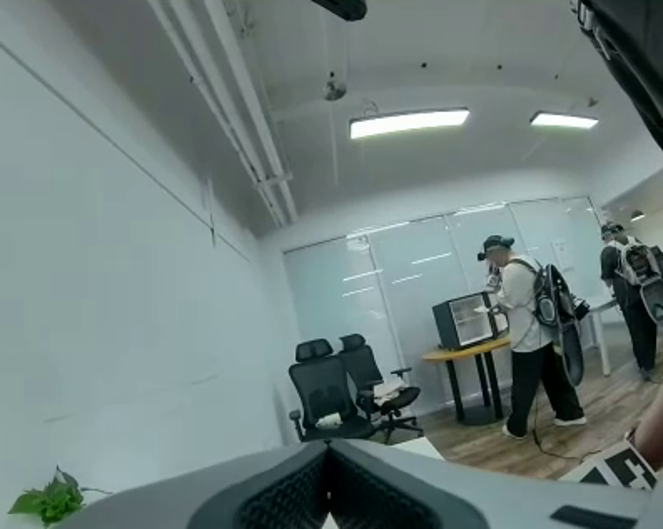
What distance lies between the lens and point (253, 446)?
131.4 centimetres

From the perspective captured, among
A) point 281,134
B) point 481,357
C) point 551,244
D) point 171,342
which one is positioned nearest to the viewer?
point 171,342

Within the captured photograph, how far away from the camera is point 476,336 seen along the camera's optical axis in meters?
2.175

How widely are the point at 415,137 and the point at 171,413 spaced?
155.82 inches

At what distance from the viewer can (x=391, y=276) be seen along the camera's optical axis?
309.3 centimetres

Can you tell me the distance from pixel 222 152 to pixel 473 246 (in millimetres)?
3245

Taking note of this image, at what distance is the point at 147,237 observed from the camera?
1.041 metres

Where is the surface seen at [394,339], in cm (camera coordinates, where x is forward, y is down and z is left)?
(286.8, 88.3, -77.3)

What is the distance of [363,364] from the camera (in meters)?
2.526

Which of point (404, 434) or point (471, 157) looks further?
point (471, 157)

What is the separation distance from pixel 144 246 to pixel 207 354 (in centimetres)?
66.7

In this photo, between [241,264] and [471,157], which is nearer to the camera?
[241,264]

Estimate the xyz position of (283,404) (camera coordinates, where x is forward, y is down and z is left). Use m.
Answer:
(2.211, 1.390, 0.489)

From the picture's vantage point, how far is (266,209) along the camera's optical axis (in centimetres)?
334.2

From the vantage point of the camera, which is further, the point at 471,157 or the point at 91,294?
the point at 471,157

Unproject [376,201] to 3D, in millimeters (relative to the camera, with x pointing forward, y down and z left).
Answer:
(3350, -845, -588)

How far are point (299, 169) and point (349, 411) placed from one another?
3.082 meters

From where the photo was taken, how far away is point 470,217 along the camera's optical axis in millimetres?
3312

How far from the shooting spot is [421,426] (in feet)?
7.348

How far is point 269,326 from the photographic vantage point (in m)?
2.649

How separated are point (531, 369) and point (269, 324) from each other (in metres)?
2.479

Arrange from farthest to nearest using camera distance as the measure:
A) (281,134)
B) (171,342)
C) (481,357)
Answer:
(281,134)
(481,357)
(171,342)

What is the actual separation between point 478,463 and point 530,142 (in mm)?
4700
